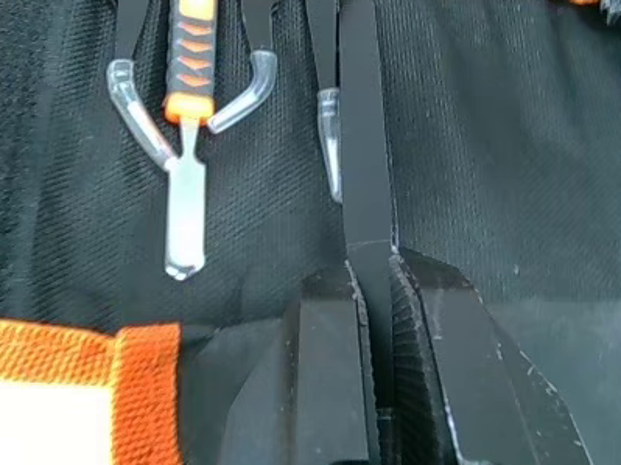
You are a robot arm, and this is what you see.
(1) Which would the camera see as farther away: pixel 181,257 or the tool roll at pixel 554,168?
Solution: tool roll at pixel 554,168
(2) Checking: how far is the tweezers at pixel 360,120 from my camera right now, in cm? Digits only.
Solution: 12.5
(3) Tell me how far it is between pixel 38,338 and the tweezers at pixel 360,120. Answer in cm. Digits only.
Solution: 7.3
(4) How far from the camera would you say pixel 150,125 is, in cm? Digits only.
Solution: 12.7
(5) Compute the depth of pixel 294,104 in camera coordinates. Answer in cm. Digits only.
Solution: 13.9
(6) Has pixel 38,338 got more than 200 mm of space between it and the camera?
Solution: No
